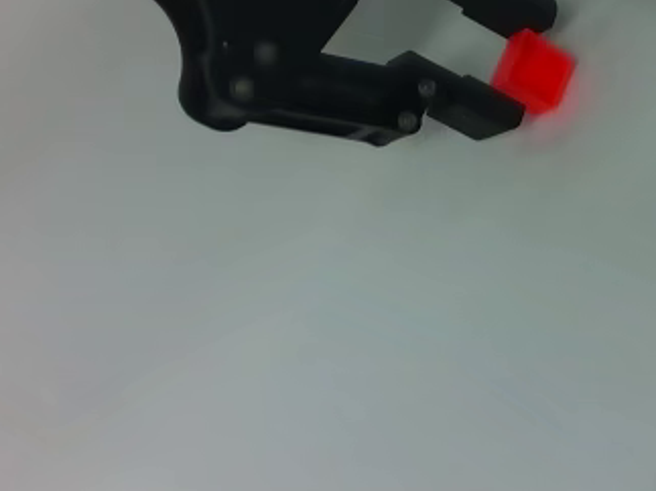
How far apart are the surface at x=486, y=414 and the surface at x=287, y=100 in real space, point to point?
3.7 inches
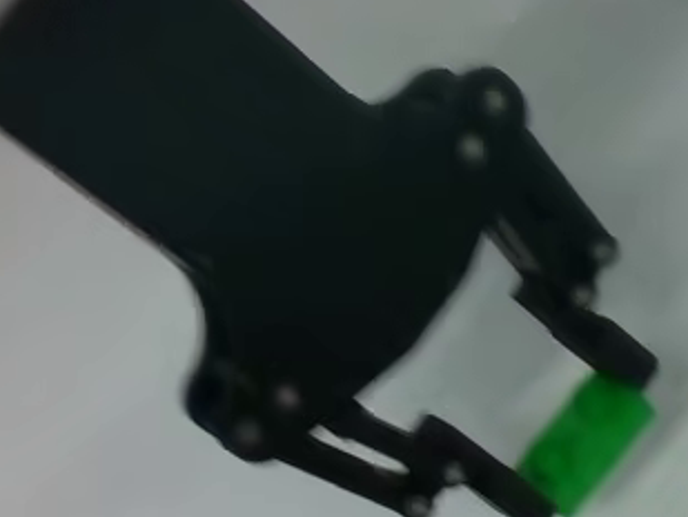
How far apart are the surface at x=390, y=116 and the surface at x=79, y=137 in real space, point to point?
2.1 inches
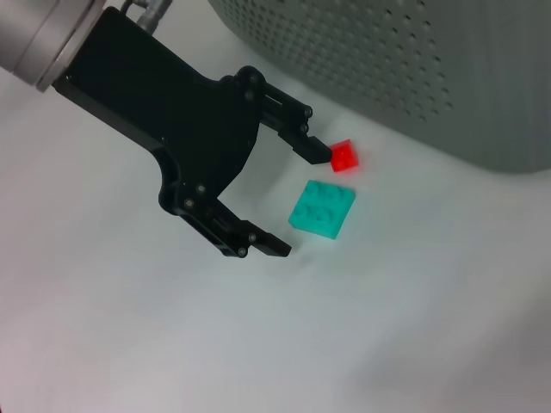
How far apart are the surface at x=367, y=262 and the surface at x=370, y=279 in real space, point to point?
0.4 inches
